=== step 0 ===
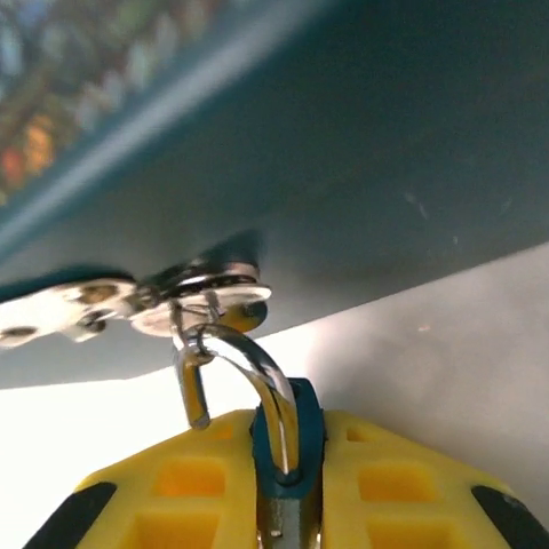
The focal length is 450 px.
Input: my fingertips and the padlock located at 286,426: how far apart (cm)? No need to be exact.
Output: 3 cm
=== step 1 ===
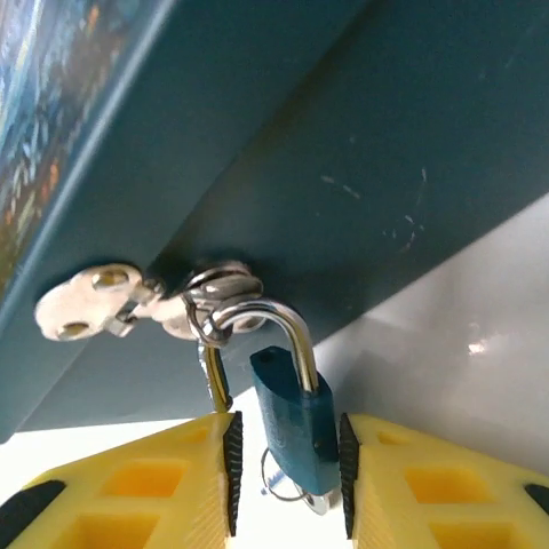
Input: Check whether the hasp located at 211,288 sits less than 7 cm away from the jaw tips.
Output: Yes
